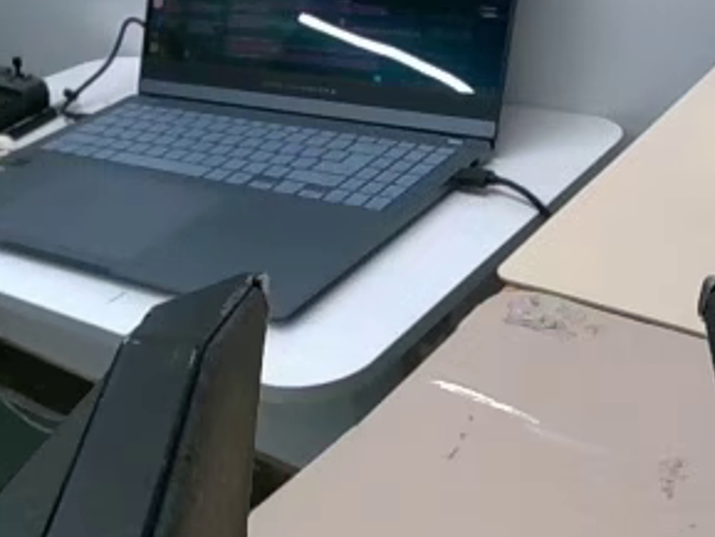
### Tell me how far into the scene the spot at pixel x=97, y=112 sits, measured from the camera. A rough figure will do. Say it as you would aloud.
eight hundred sixty-seven millimetres

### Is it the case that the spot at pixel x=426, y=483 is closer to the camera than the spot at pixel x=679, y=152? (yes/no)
yes

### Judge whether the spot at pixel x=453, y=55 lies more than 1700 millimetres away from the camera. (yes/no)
no

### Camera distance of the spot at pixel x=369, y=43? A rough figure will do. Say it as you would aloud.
seven hundred forty-four millimetres

